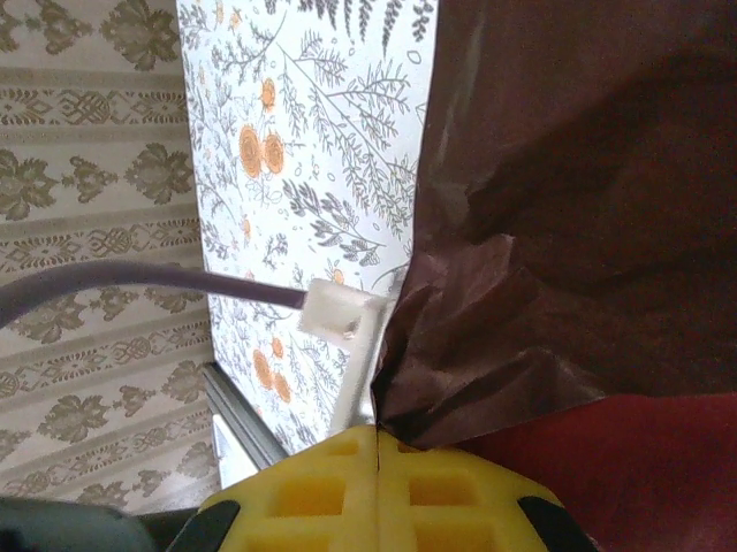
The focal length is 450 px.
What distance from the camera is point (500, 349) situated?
4.33 inches

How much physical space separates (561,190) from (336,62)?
150 millimetres

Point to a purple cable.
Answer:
(138, 280)

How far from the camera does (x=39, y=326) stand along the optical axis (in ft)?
1.586

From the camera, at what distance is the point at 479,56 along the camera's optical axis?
16.2 cm

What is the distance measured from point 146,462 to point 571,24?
69.6cm

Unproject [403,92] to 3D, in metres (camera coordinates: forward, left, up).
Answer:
(0.203, -0.014, 0.083)

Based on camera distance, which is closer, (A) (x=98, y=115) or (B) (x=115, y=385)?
(A) (x=98, y=115)

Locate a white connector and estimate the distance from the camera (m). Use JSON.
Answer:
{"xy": [340, 313], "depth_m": 0.149}

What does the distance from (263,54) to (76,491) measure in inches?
23.14

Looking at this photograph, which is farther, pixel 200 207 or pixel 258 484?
pixel 200 207

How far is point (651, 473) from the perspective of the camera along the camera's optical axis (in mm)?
94

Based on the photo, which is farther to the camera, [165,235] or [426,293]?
[165,235]

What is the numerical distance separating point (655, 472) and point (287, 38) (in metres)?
0.278

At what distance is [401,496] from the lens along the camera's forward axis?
0.210ft

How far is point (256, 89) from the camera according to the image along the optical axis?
31.6 cm

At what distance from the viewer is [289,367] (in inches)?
14.82

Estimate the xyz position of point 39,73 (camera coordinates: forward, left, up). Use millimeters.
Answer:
(416, 311, 190)

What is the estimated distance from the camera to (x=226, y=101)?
1.191 ft
